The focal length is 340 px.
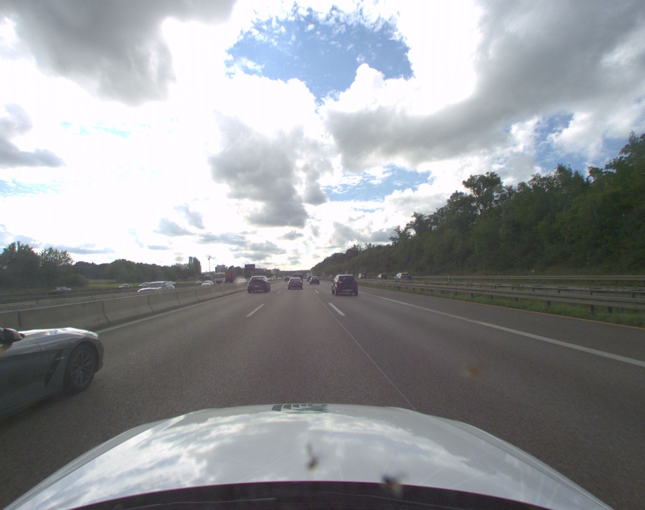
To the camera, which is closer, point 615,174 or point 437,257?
point 615,174

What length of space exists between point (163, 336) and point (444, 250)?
60.3 m

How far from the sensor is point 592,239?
1281 inches

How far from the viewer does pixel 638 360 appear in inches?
239

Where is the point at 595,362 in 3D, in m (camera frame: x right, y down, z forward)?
(4.50, 1.78, 5.96)

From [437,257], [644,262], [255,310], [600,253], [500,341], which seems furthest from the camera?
[437,257]

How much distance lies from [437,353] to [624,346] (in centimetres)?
388

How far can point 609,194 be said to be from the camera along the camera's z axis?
33660 millimetres

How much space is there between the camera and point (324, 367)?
18.3 feet

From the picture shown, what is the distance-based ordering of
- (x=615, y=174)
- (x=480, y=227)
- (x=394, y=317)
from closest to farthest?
(x=394, y=317), (x=615, y=174), (x=480, y=227)

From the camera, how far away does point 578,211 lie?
35386 mm

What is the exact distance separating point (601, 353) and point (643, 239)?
29.5 m

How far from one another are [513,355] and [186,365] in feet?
19.5

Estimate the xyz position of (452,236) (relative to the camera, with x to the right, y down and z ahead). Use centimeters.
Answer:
(2306, -307, 6403)

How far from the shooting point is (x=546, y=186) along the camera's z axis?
45074 mm

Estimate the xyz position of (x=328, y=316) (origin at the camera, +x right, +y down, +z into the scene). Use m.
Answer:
(0.16, 2.31, 12.89)

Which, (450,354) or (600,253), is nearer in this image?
(450,354)

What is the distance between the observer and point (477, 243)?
169 feet

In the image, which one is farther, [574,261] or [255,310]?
[574,261]

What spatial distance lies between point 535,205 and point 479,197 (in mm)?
29728

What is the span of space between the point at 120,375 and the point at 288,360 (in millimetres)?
2771

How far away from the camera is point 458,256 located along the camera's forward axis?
61.2m

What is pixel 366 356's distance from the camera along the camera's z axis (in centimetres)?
631
